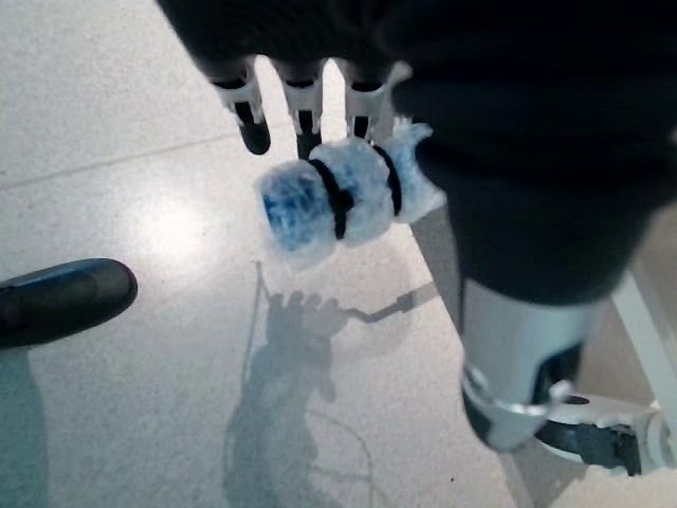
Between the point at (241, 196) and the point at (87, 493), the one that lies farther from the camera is the point at (241, 196).
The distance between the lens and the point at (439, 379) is 0.475 m.
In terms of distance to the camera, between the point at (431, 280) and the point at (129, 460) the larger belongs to the point at (431, 280).
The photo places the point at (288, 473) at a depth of 0.385 m.
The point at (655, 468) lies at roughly 0.372 m from the camera.
